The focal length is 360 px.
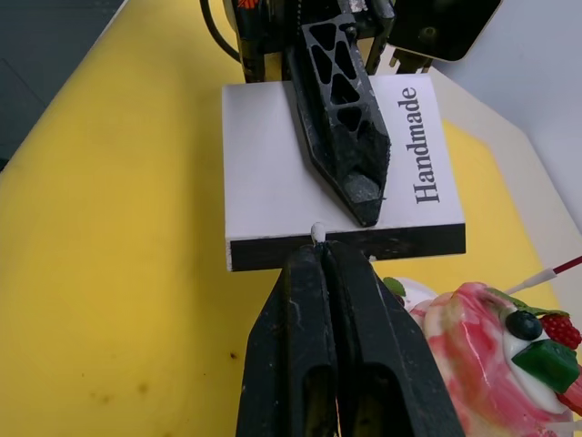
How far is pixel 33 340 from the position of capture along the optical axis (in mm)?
128

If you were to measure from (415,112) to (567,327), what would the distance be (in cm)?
13.4

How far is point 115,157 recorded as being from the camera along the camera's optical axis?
18.4 centimetres

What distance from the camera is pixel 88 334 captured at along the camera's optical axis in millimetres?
139

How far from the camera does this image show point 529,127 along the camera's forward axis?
30.74 inches

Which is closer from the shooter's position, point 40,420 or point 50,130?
point 40,420

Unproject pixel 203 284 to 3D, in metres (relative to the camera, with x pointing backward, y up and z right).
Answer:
(-0.174, -0.034, -0.045)

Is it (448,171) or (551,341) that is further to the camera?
(551,341)

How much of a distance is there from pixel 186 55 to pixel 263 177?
183 millimetres

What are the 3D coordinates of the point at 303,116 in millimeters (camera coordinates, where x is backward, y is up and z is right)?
(-127, 36, 4)

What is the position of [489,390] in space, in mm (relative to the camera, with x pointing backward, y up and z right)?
(-155, -77, 87)

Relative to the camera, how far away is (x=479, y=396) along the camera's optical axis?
156mm

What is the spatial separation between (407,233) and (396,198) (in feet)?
0.04

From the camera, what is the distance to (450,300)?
188mm

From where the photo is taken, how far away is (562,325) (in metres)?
0.17

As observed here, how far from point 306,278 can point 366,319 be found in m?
0.02

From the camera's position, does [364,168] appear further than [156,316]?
No

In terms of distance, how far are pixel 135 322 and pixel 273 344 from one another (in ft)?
0.35

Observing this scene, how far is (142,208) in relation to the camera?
178 mm

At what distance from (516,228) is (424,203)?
1.266ft

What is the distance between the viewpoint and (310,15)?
0.434ft
